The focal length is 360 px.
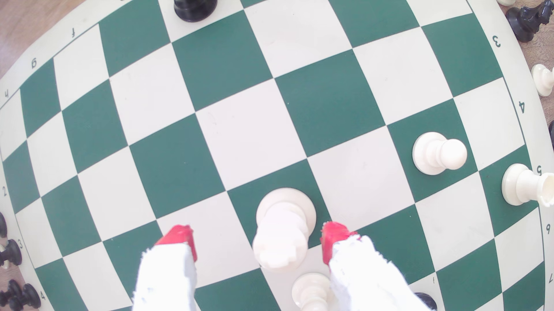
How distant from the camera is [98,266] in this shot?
154 mm

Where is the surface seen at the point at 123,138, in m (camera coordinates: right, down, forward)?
(-0.079, -0.012, 0.152)

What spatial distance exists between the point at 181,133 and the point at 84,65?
72mm

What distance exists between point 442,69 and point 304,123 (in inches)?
2.77

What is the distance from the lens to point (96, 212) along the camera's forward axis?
0.154 meters

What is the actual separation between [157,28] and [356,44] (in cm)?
9.4

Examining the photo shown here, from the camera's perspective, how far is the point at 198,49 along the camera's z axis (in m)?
0.150

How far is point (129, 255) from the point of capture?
0.154 meters

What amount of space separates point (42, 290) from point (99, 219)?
0.085m

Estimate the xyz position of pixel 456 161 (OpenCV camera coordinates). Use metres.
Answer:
(0.062, 0.000, 0.121)

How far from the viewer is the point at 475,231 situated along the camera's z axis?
5.90 inches

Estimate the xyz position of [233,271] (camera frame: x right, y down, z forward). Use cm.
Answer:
(-2.6, 4.9, 15.3)

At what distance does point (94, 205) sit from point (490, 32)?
0.732 ft

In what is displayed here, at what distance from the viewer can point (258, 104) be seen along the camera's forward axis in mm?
150

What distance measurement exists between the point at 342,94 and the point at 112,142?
110 mm

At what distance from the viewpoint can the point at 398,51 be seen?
14.8cm

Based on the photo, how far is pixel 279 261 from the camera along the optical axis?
0.316 feet

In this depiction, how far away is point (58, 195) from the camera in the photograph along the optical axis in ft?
0.505
